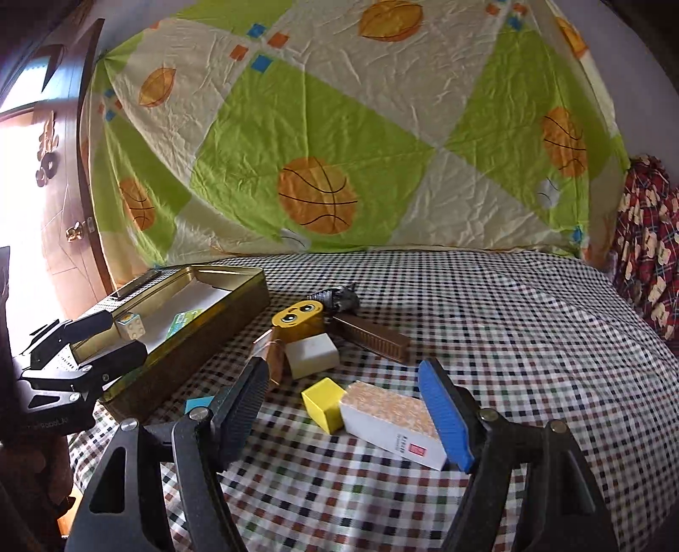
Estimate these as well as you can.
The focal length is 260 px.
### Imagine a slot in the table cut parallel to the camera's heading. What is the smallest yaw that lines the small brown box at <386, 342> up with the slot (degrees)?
46

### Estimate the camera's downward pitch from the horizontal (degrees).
23

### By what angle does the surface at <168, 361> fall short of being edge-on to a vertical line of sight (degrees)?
0

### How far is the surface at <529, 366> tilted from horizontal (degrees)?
0

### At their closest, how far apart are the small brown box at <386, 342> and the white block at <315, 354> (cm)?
2.3

